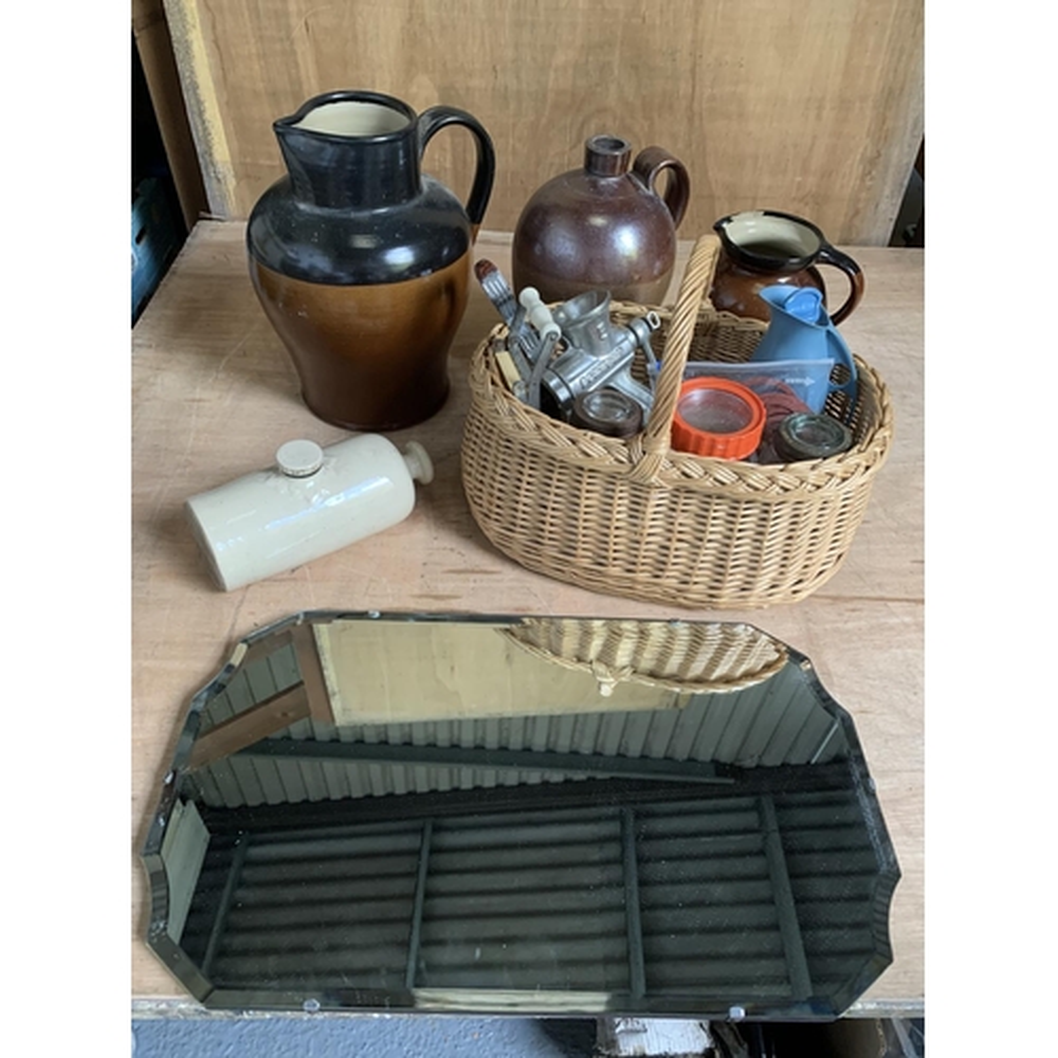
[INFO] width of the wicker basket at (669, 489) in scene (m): 0.38
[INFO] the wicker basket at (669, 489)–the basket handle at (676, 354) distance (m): 0.13
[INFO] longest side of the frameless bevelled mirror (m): 0.64
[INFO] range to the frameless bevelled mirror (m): 1.29
